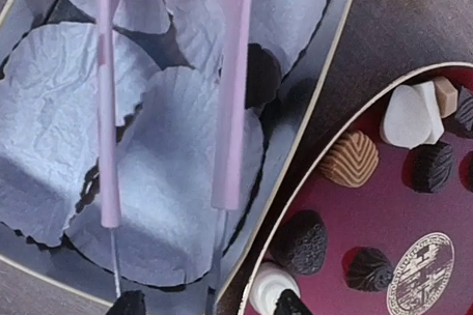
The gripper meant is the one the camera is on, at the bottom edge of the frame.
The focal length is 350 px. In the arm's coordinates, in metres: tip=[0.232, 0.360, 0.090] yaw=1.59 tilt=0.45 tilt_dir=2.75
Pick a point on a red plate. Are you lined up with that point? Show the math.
Red plate: at (457, 302)
Spot straight below the gripper: (180, 233)
Gap right in the picture ~ 0.231 m
Gap up in the picture ~ -0.106 m
Picture right, in the arm's axes = (cos(yaw), sin(yaw)) = (cos(1.59), sin(1.59)) = (-0.019, 1.000)
Picture up, in the arm's axes = (-sin(yaw), cos(yaw)) = (-1.000, -0.019)
Move = gap right * picture right + gap up * picture up = 0.231 * (-0.019, 1.000) + (-0.106) * (-1.000, -0.019) = (0.102, 0.233) m
Target = tip + move = (0.232, 0.360) + (0.102, 0.233) = (0.334, 0.593) m
Distance to move = sqrt(0.102**2 + 0.233**2) = 0.254 m
Lined up (within 0.02 m)? 0.254 >= 0.02, so no
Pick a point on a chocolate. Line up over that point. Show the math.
Chocolate: at (369, 274)
Spot straight below the gripper: (180, 233)
Gap right in the picture ~ 0.106 m
Gap up in the picture ~ -0.037 m
Picture right, in the arm's axes = (cos(yaw), sin(yaw)) = (cos(1.59), sin(1.59)) = (-0.019, 1.000)
Picture up, in the arm's axes = (-sin(yaw), cos(yaw)) = (-1.000, -0.019)
Move = gap right * picture right + gap up * picture up = 0.106 * (-0.019, 1.000) + (-0.037) * (-1.000, -0.019) = (0.035, 0.107) m
Target = tip + move = (0.232, 0.360) + (0.035, 0.107) = (0.267, 0.467) m
Distance to move = sqrt(0.035**2 + 0.107**2) = 0.113 m
Lined up to begin with (within 0.02 m)? 0.113 >= 0.02, so no
